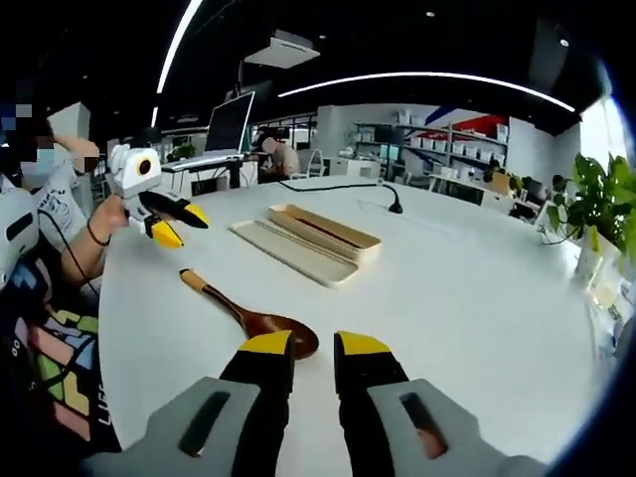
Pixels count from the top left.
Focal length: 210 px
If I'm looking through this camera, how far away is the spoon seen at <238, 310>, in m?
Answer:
It's roughly 0.161 metres from the lens.
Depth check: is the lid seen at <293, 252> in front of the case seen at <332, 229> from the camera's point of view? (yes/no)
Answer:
yes
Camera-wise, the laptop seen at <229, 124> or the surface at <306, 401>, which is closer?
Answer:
That's the surface at <306, 401>.
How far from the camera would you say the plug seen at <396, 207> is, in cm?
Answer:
Roughly 48.4 centimetres.
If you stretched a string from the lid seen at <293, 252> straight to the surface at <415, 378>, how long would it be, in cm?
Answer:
About 21.3 centimetres.
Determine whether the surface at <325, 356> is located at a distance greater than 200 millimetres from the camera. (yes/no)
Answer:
no
